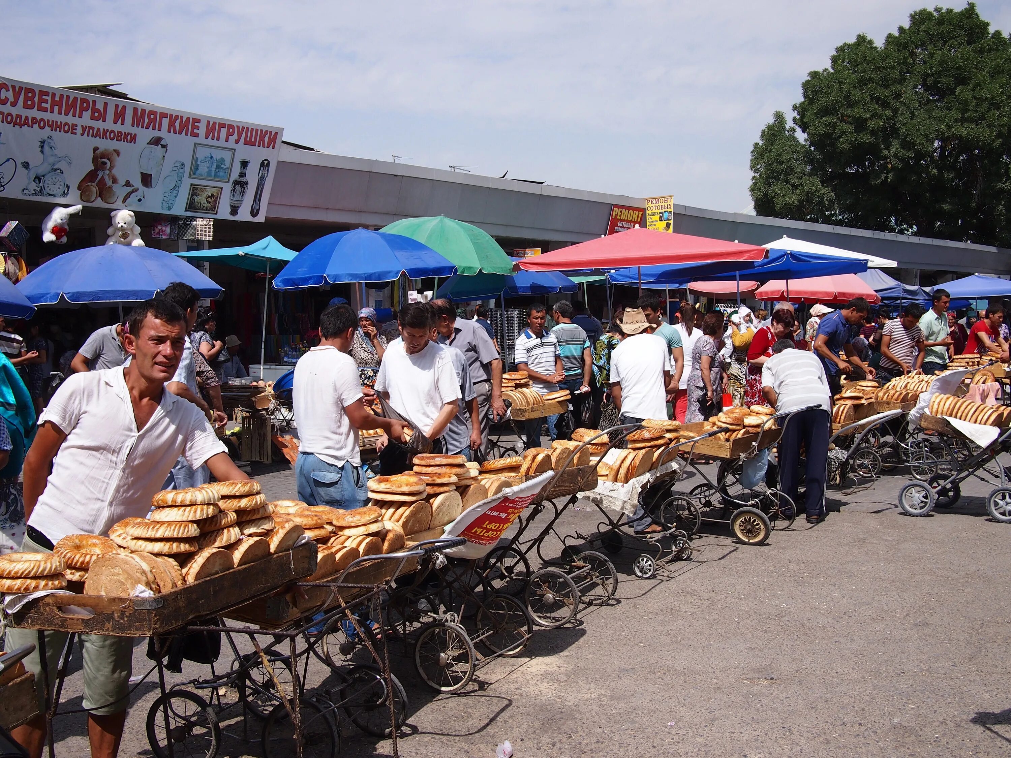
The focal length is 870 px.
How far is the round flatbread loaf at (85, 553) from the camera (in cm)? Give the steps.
Opposite edges: (53, 551), (118, 551)
True size ≈ 23.9 cm
Size in the image = 118 - 53 = 65 px
Distance from the camera = focal length * true size / size in the image = 870 * 23.9 / 65 = 319.9 cm
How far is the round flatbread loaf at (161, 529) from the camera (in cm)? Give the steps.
Opposite edges: (113, 527), (200, 531)
True size ≈ 31.1 cm
Size in the image = sqrt((200 - 113)^2 + (531 - 527)^2) = 87 px
Distance from the camera = focal length * true size / size in the image = 870 * 31.1 / 87 = 311.0 cm
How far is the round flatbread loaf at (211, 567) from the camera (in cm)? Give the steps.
Opposite edges: (182, 572), (232, 555)
True size ≈ 18.4 cm
Size in the image = sqrt((232 - 182)^2 + (572 - 555)^2) = 53 px
Distance from the camera = focal length * true size / size in the image = 870 * 18.4 / 53 = 302.0 cm
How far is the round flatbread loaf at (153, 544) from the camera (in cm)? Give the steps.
Opposite edges: (110, 538), (197, 549)
True size ≈ 31.3 cm
Size in the image = sqrt((197 - 110)^2 + (549 - 538)^2) = 88 px
Distance from the camera = focal length * true size / size in the image = 870 * 31.3 / 88 = 309.4 cm
